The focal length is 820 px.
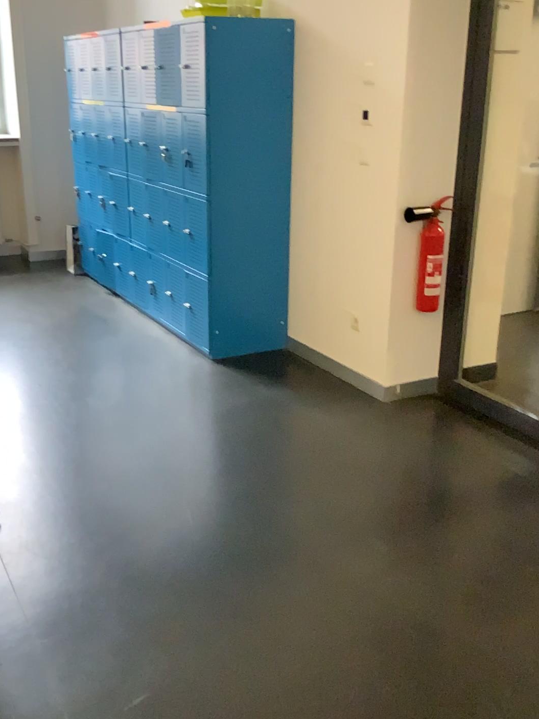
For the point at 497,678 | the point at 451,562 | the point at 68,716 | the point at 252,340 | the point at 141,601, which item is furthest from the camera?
the point at 252,340

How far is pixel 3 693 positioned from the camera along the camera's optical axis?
2025 millimetres

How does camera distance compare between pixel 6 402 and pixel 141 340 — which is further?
pixel 141 340

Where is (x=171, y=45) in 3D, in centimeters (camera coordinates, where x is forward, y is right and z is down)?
(432, -52, -167)

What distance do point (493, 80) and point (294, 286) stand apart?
4.78 ft

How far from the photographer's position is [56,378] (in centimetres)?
413

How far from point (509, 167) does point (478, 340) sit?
2.84ft

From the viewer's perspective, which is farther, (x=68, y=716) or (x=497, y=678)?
(x=497, y=678)

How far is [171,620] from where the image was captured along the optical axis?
2.31 m

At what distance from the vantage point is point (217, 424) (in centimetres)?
360

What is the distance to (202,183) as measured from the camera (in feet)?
13.7

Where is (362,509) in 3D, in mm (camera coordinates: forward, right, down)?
(2932, 335, 535)

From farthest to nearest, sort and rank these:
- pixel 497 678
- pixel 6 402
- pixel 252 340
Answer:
pixel 252 340 > pixel 6 402 > pixel 497 678

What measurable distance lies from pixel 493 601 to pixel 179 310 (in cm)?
272

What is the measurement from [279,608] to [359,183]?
84.8 inches

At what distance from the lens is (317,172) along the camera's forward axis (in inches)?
163

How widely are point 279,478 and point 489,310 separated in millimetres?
1678

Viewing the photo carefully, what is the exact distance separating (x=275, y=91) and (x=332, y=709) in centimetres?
317

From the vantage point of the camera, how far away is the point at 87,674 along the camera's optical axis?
2096 millimetres

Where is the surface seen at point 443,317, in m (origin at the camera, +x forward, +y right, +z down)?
(3.99, 0.84, -0.20)

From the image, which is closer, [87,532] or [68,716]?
[68,716]

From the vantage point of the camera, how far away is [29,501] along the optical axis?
2930 millimetres

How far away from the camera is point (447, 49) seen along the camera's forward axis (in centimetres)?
356
